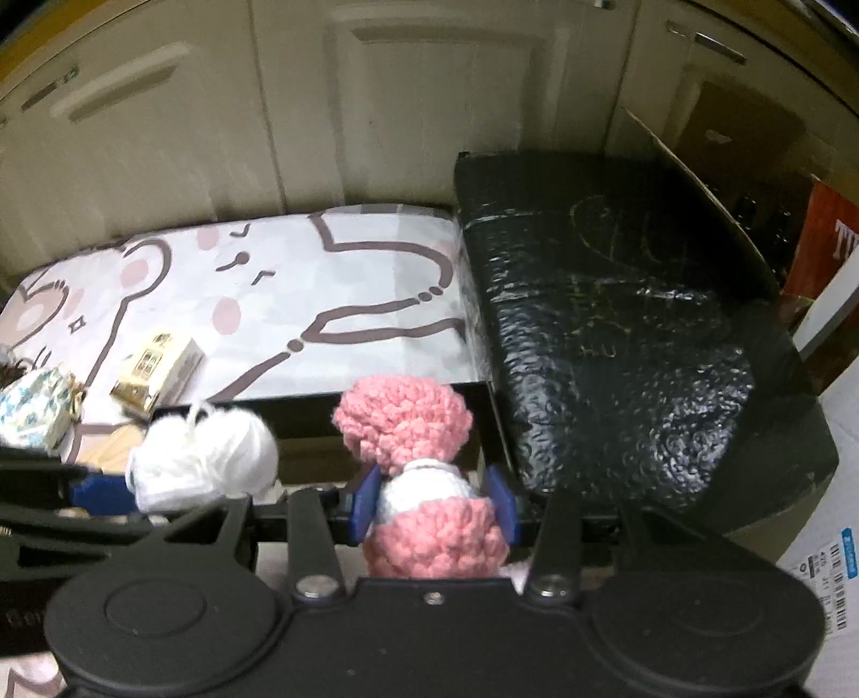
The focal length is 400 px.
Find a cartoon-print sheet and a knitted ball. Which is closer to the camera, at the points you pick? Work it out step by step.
Cartoon-print sheet: at (320, 301), depth ≈ 33.4 cm
Knitted ball: at (392, 420), depth ≈ 14.5 cm
Depths: 14.5 < 33.4
Answer: knitted ball
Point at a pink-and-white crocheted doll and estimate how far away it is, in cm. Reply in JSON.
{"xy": [434, 529], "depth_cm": 10.8}
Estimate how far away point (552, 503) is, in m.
0.086
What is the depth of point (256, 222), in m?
0.391
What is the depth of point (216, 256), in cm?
36.5
